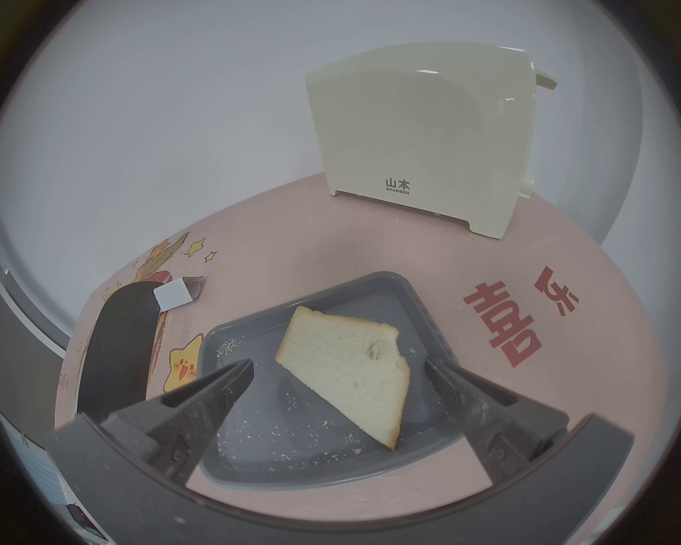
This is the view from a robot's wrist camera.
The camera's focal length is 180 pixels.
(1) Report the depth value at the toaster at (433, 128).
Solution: 111 mm
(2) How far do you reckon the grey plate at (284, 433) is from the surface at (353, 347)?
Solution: 64 mm
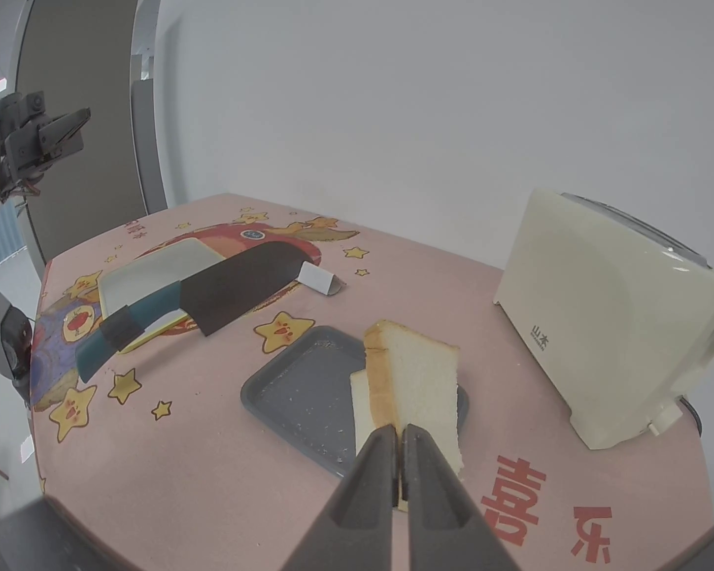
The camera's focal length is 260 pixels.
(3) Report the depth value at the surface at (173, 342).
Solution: 198 mm
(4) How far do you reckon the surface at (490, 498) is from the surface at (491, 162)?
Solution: 415 mm
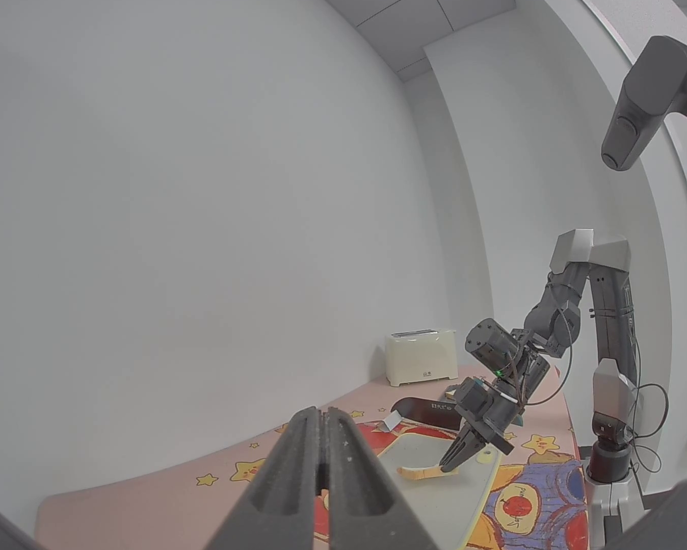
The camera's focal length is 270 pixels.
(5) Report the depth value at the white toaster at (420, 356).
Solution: 822 mm
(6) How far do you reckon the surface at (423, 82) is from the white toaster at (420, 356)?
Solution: 2314 mm
